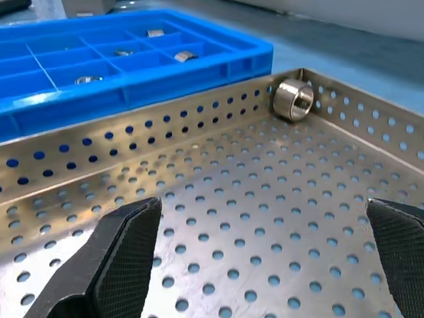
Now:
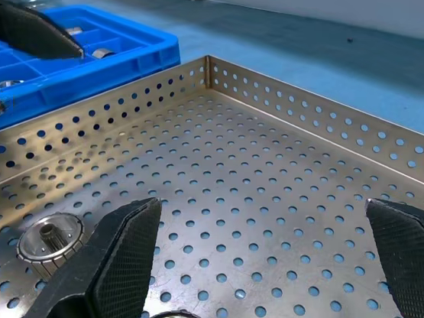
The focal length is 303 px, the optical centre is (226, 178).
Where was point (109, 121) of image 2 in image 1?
[183, 130]
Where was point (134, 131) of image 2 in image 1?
[207, 145]
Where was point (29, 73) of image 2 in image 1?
[110, 71]
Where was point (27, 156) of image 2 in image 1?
[91, 158]
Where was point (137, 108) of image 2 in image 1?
[215, 119]
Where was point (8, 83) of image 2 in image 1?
[87, 79]
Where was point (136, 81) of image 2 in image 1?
[220, 88]
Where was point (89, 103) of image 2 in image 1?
[167, 107]
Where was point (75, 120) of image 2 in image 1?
[148, 124]
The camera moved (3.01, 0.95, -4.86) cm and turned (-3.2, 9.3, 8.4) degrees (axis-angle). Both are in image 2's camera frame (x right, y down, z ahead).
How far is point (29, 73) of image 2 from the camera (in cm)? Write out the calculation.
In image 1: (110, 71)
Lens distortion: small
Without the rotation = (110, 71) rotated by (3.2, -9.3, -8.4) degrees = (28, 65)
Shift in y = 65 - 73 = -8 px, too small to triangulate
Depth by eye: about 32.1 cm
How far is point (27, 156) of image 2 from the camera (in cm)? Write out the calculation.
In image 1: (91, 158)
Lens distortion: small
Without the rotation = (91, 158) rotated by (3.2, -9.3, -8.4) degrees = (23, 164)
Shift in y = 164 - 156 = 8 px, too small to triangulate
Depth by eye: about 25.1 cm
